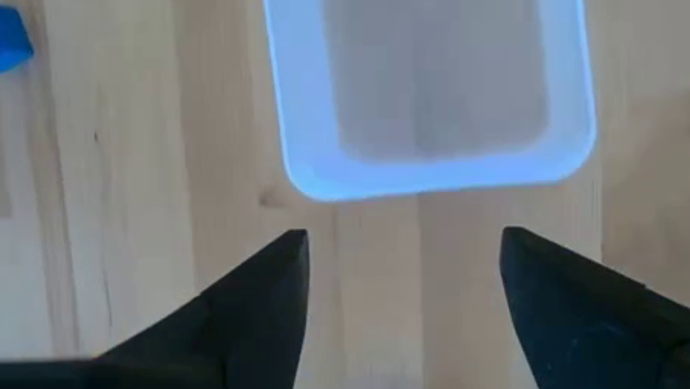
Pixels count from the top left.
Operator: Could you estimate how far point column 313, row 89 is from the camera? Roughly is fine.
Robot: 260 mm.
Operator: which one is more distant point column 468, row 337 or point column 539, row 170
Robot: Point column 468, row 337 is farther.
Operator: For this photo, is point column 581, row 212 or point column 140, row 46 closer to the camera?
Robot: The closer one is point column 581, row 212.
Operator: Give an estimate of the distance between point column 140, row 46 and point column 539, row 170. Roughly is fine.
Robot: Roughly 242 mm in a straight line.
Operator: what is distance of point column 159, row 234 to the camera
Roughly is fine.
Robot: Estimated at 321 mm.
